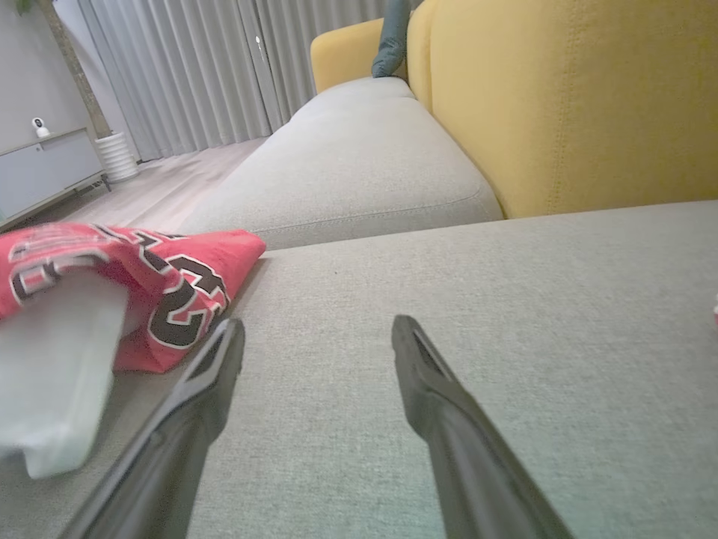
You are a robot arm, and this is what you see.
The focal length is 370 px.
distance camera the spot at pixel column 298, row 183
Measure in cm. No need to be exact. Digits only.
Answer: 65
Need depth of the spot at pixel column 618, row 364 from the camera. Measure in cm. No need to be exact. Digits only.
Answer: 20
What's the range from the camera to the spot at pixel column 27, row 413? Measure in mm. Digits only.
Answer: 166
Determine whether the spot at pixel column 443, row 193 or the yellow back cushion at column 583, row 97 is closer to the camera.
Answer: yellow back cushion at column 583, row 97
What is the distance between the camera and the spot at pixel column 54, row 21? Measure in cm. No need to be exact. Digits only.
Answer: 270
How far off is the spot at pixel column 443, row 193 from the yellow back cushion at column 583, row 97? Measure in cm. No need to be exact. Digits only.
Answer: 19
